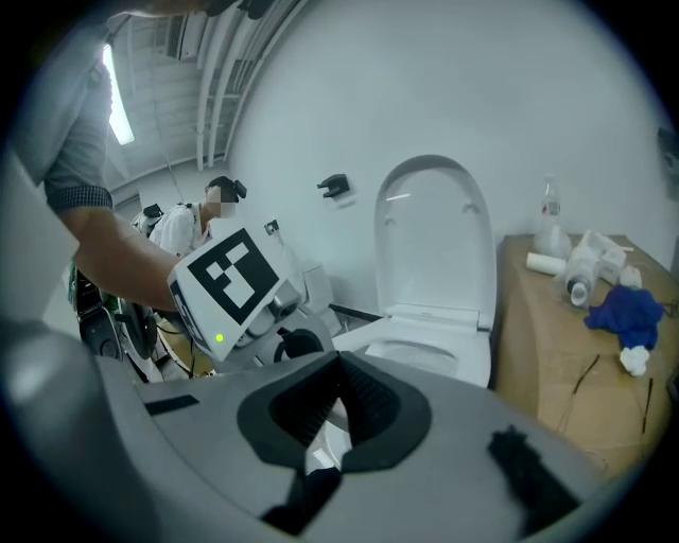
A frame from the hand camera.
pixel 321,316 depth (from camera):
1.238 metres.
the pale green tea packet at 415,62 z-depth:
Not visible.
est. distance the lid at 434,234 to pixel 410,132:
0.499 metres.
